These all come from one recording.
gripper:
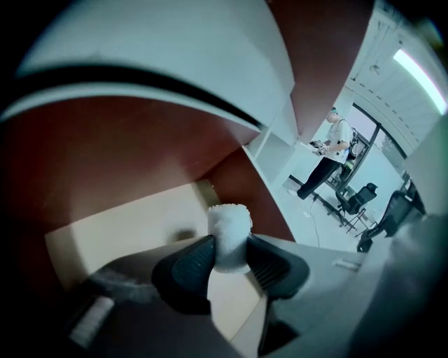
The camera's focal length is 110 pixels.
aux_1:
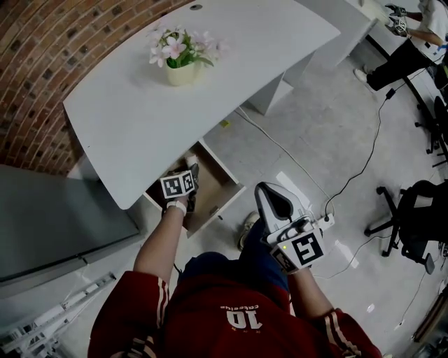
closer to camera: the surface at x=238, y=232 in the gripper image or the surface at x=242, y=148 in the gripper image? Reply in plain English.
That's the surface at x=238, y=232 in the gripper image.

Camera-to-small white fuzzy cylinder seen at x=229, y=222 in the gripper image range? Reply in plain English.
The camera is 10.1 cm from the small white fuzzy cylinder seen at x=229, y=222 in the gripper image.

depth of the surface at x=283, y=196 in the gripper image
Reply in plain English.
Approximately 142.5 cm.

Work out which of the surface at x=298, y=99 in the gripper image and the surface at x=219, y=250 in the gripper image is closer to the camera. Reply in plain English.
The surface at x=219, y=250 in the gripper image sits closer.

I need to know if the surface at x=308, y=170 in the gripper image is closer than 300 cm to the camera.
Yes

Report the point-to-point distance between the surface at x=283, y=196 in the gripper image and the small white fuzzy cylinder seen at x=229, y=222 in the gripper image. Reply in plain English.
Approximately 158.4 cm.

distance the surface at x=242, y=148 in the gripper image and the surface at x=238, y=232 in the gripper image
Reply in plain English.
Approximately 11.5 cm.

